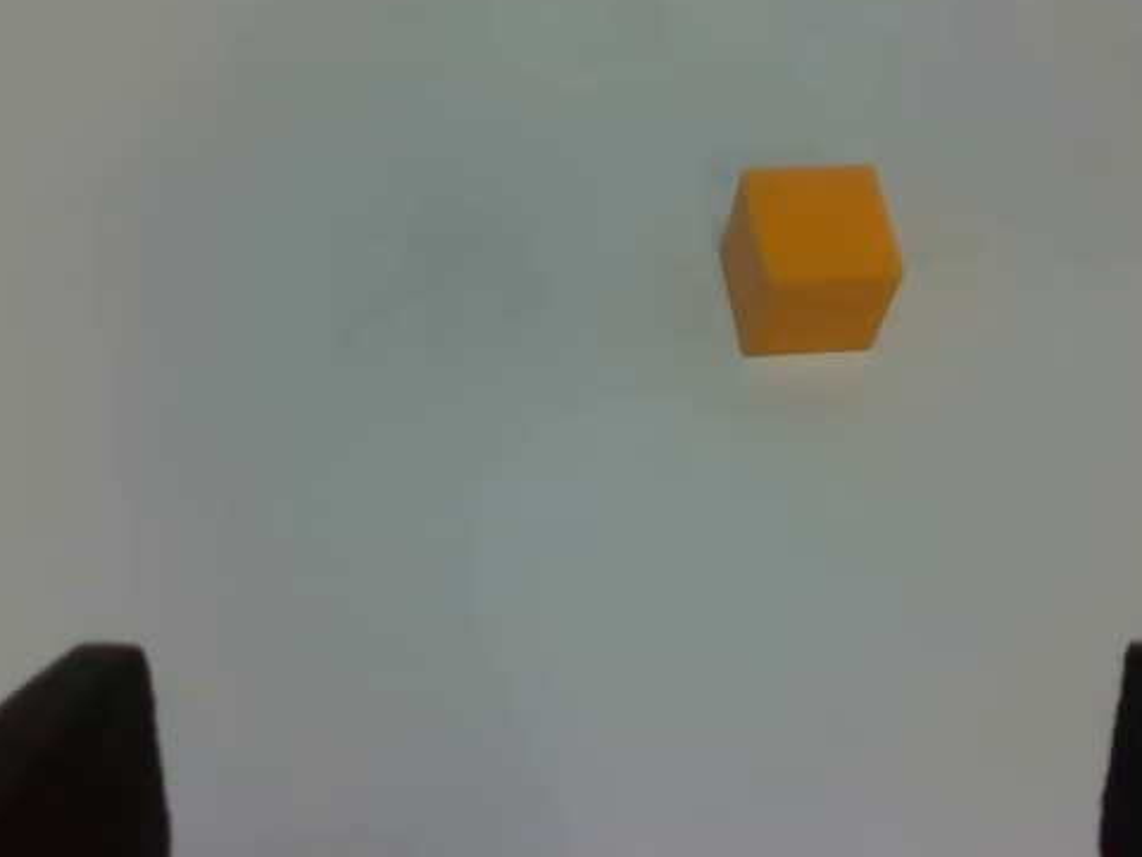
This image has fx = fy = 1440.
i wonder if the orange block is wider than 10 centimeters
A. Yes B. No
B.
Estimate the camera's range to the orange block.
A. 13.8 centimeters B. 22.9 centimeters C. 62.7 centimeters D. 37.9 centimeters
D.
